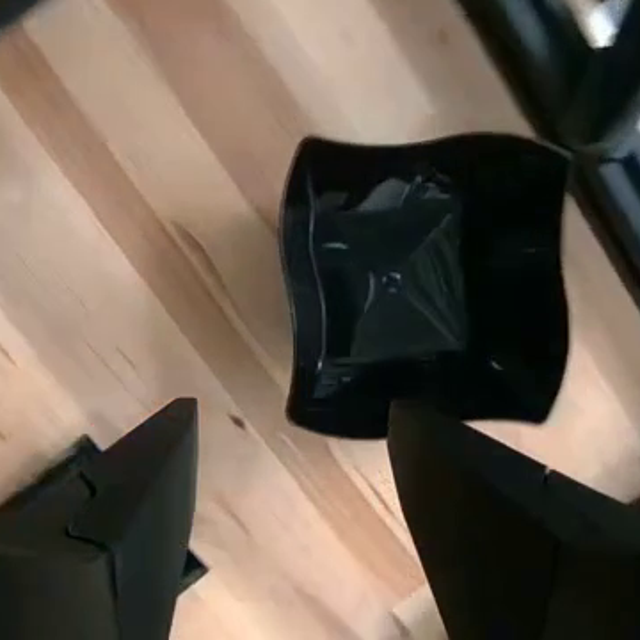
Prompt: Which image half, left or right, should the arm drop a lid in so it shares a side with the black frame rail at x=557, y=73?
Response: right

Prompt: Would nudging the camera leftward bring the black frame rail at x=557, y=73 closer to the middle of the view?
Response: no

